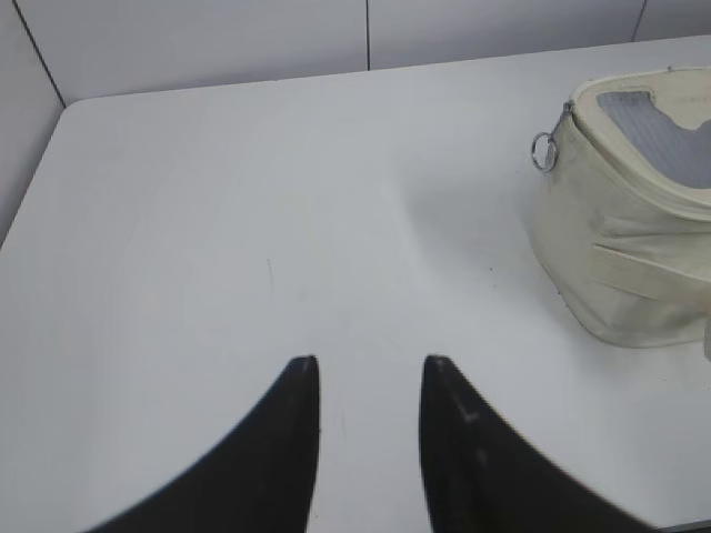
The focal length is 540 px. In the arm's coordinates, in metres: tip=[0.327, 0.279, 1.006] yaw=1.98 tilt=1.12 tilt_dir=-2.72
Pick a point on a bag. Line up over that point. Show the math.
Bag: at (622, 255)
Spot straight below the gripper: below the picture
Offset right in the picture: about 0.156 m
Offset up in the picture: about 0.174 m
Picture right, in the arm's axes = (cos(yaw), sin(yaw)) = (cos(1.98), sin(1.98)) = (-0.398, 0.917)
Picture up, in the arm's axes = (-sin(yaw), cos(yaw)) = (-0.917, -0.398)
Move = offset right * picture right + offset up * picture up = 0.156 * (-0.398, 0.917) + 0.174 * (-0.917, -0.398) = (-0.222, 0.074) m
Goal = tip + move = (0.327, 0.279) + (-0.222, 0.074) = (0.105, 0.353) m
Distance to move = sqrt((-0.222)^2 + 0.074^2) = 0.234 m
Lined up already (within 0.02 m)? 0.234 >= 0.02, so no
